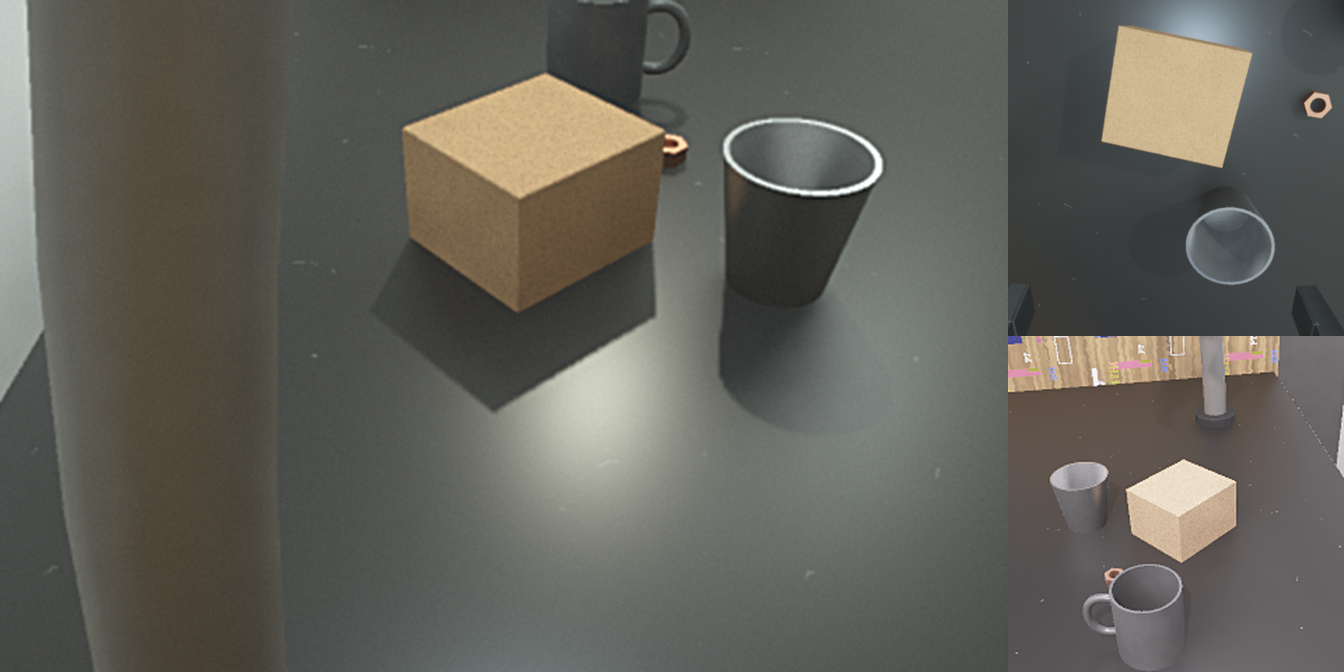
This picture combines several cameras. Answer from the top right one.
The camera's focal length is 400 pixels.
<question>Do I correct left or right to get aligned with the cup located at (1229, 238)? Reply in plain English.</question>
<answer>The lateral correction needed for the cup located at (1229, 238) is to the right.</answer>
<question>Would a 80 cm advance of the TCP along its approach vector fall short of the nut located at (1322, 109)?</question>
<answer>no</answer>
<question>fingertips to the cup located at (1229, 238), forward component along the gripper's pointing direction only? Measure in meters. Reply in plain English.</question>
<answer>The forward offset of the cup located at (1229, 238) from the gripper's fingertips along the tool axis is 0.304 m.</answer>
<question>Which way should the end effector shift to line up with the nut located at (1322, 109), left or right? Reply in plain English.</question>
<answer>For alignment with the nut located at (1322, 109), the direction of travel is right.</answer>
